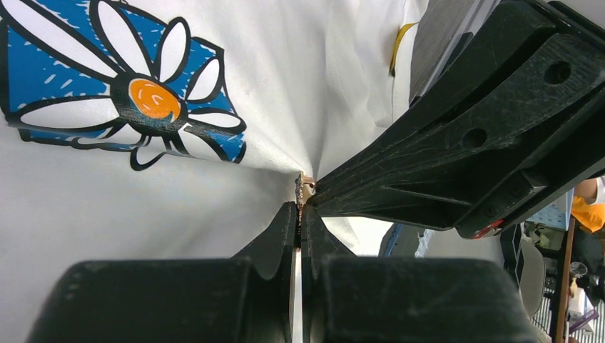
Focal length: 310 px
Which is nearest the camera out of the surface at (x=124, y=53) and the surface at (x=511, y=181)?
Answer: the surface at (x=124, y=53)
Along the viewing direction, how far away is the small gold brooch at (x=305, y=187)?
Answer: 15.1 centimeters
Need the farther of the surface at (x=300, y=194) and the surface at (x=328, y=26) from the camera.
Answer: the surface at (x=328, y=26)
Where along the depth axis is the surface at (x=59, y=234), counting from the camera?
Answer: 10.4 centimeters
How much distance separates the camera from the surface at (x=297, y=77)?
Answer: 17.4 centimeters
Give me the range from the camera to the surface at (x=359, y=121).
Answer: 21.9 centimeters
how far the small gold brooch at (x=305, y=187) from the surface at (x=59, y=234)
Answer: 9.8 centimeters
